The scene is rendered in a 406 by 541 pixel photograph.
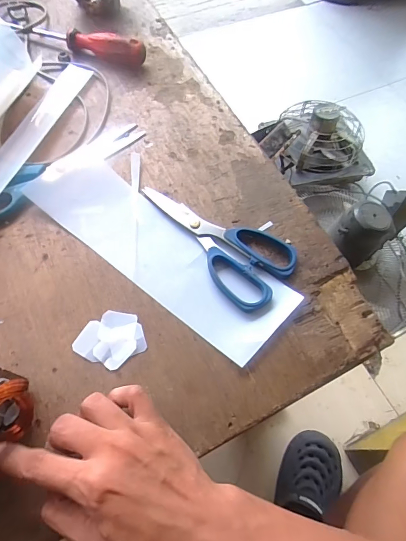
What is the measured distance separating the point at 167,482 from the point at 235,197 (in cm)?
28.4

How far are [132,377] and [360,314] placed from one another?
0.228m

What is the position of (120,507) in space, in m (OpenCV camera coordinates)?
(-0.052, 0.148, 0.225)

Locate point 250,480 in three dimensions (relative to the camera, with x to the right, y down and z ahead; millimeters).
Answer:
(92, 407, 698)

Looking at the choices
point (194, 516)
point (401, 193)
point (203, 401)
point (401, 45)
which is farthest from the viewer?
point (401, 45)

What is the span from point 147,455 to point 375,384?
718mm

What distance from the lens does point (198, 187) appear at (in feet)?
1.343

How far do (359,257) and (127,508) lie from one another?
0.875 metres

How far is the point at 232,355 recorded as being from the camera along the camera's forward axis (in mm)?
324

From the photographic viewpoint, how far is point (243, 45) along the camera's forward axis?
1724 mm

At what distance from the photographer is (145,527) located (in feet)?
0.743

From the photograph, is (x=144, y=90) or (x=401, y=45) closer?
(x=144, y=90)

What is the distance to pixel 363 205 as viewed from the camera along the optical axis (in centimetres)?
89.2

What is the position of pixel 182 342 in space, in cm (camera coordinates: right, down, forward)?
(-1.9, 6.7, 33.3)

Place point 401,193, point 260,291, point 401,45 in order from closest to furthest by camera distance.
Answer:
point 260,291 < point 401,193 < point 401,45

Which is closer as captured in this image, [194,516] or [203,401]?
[194,516]

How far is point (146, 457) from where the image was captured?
0.247 m

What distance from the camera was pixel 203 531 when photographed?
0.774ft

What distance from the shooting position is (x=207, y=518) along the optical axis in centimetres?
24.0

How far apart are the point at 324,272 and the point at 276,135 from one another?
0.761 metres

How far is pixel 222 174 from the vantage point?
419mm

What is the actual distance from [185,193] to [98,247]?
11.4 centimetres

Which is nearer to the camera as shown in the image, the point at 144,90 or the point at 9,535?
the point at 9,535
